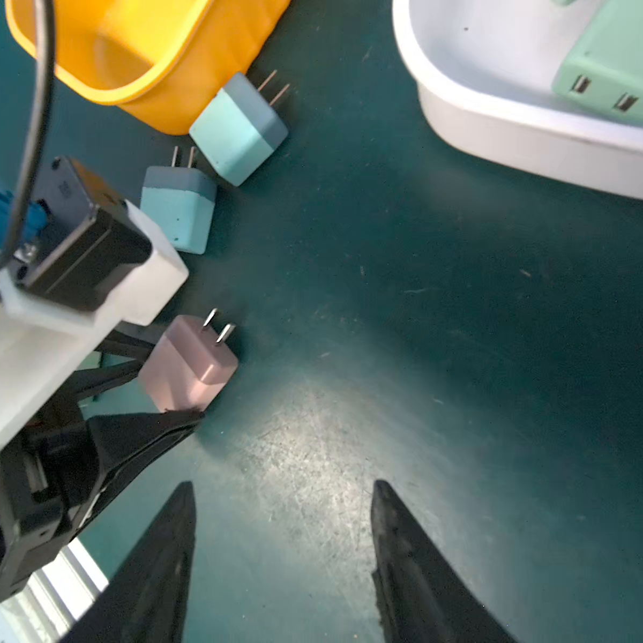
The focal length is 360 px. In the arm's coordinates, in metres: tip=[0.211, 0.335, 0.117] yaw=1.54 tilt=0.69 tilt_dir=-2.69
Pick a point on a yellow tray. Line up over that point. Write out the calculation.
Yellow tray: at (206, 84)
Where the gripper would land: (355, 437)
Offset right in the image: about -0.075 m
Offset up in the image: about 0.182 m
Image right, in the arm's axes = (cos(yaw), sin(yaw)) = (cos(1.54), sin(1.54)) = (0.031, 1.000)
Image up, in the arm's axes = (-sin(yaw), cos(yaw)) = (-1.000, 0.031)
Move = offset right * image right + offset up * image up = -0.075 * (0.031, 1.000) + 0.182 * (-1.000, 0.031) = (-0.184, -0.069) m
Goal = tip + move = (0.211, 0.335) + (-0.184, -0.069) = (0.027, 0.266) m
Length of the move = sqrt((-0.184)^2 + (-0.069)^2) = 0.197 m
Already lined up (within 0.02 m)? 0.197 >= 0.02, so no
